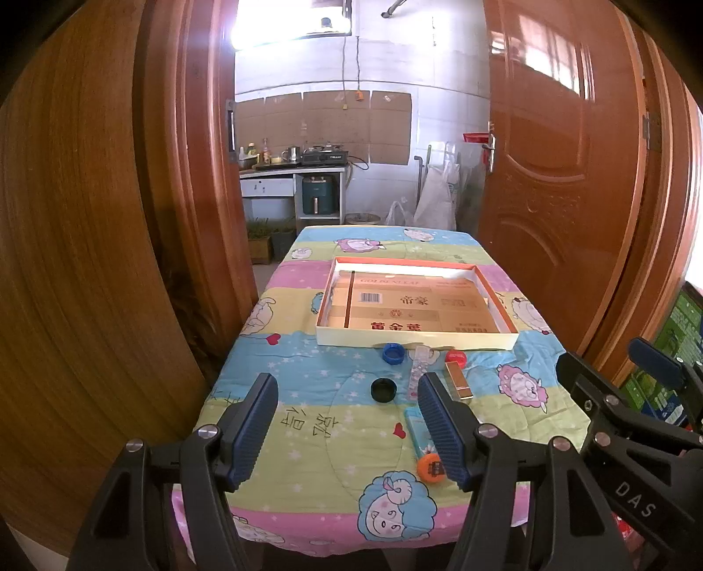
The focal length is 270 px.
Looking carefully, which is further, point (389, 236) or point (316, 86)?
point (316, 86)

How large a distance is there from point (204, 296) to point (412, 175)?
2167mm

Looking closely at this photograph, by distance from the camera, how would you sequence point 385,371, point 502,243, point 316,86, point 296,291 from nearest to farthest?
point 385,371 < point 296,291 < point 502,243 < point 316,86

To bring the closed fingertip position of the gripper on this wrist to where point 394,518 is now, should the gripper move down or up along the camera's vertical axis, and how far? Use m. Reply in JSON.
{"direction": "down", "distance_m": 0.154}

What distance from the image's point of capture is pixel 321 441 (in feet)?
0.831

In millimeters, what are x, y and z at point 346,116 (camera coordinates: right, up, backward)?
(-23, 1562, -1815)

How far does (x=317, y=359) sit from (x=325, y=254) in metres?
0.348

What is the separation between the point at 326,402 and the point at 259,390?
0.213 metres

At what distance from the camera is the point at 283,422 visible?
0.881ft

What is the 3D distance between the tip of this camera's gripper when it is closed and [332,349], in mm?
240

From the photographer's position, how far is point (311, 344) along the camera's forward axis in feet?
1.235

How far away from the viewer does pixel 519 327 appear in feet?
1.321

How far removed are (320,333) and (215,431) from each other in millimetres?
291

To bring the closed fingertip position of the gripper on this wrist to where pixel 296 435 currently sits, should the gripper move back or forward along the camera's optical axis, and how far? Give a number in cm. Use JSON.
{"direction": "forward", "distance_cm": 12.6}

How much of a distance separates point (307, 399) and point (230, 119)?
40.3 cm

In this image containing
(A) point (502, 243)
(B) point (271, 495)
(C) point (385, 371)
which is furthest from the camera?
(A) point (502, 243)

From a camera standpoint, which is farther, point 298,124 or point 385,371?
point 298,124

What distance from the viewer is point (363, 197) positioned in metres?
2.164

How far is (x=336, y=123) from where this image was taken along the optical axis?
1.850 m

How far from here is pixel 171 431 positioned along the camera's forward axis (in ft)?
0.782

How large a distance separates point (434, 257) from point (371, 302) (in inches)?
10.74

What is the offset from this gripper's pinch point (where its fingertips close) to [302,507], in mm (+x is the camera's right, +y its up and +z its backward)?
(-42, -147, -63)

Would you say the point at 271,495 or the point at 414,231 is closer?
the point at 271,495

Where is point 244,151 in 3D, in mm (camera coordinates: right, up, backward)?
(-907, 1351, -1942)

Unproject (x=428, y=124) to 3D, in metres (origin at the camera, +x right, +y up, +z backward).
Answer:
(0.660, 1.521, -1.812)

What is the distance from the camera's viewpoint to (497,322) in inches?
16.04

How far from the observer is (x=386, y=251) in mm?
654
